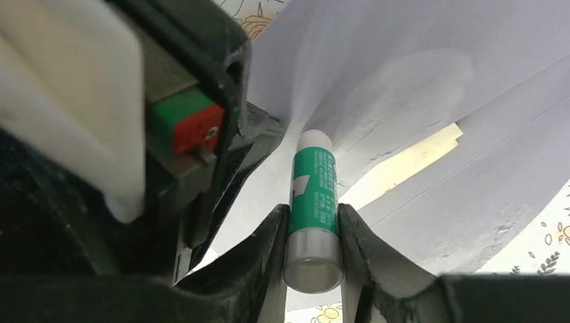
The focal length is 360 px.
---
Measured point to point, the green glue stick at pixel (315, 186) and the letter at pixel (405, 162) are 0.06 meters apart.
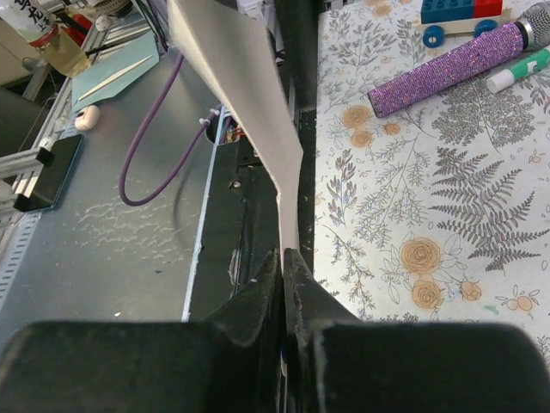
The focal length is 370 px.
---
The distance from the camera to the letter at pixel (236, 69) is 0.13 meters.
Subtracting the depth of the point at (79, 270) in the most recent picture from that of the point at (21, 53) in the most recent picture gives 1.85 meters.
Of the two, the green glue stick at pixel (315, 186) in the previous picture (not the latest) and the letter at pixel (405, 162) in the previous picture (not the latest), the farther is the letter.
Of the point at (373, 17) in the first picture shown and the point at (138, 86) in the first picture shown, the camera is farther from the point at (373, 17) in the first picture shown.
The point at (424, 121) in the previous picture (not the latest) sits 0.16 meters from the camera.
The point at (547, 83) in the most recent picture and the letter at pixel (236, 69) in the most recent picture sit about 0.45 meters from each other.
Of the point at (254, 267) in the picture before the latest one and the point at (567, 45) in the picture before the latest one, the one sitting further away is the point at (567, 45) in the picture before the latest one.
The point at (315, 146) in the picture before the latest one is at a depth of 0.16 meters.
